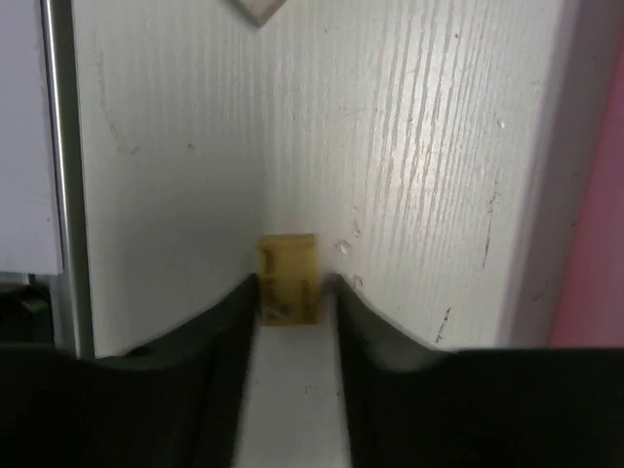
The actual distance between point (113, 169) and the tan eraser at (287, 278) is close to 7.6 centimeters.
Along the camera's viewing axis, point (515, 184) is 14.0 centimeters out.
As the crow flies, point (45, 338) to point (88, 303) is 2.1 centimeters.
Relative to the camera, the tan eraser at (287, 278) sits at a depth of 13.9 centimeters.
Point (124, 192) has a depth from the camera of 14.2 centimeters.
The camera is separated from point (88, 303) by 15.2 centimeters.
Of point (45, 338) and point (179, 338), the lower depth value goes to point (179, 338).
